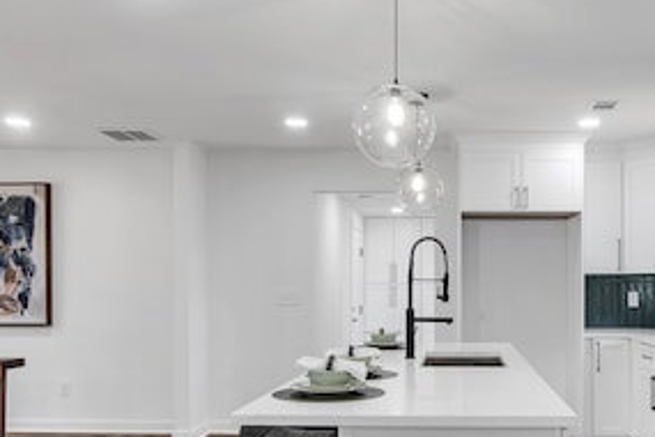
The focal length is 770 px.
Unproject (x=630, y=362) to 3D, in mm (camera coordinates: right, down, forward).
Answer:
(2217, 1044, 5349)

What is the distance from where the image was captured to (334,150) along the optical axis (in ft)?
21.6

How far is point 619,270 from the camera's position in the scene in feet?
18.6

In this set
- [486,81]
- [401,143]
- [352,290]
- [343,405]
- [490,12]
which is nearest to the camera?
[343,405]

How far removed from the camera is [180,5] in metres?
3.41

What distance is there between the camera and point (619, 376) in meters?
5.41

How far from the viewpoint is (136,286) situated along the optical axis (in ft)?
22.1

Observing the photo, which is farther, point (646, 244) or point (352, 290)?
point (352, 290)

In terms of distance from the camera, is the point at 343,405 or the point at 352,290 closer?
the point at 343,405

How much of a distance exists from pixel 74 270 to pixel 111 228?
47cm

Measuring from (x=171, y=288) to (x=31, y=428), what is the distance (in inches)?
66.3

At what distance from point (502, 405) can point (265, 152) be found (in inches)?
186

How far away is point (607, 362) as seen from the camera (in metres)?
5.43

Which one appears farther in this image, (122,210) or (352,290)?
(352,290)

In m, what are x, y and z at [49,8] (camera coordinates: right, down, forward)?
(-1.13, -0.85, 3.52)

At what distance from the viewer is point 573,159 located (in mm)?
5618

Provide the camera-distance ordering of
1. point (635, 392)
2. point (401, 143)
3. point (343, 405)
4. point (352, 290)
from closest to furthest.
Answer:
1. point (343, 405)
2. point (401, 143)
3. point (635, 392)
4. point (352, 290)

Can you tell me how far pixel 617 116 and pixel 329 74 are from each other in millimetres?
2028

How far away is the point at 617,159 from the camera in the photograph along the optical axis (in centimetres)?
590

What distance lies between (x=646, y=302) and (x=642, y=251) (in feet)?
1.85

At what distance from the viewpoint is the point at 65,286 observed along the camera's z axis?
6.85 metres

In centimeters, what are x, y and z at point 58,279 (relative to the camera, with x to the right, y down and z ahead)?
(-221, 54, 687)

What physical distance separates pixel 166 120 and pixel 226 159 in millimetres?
1110
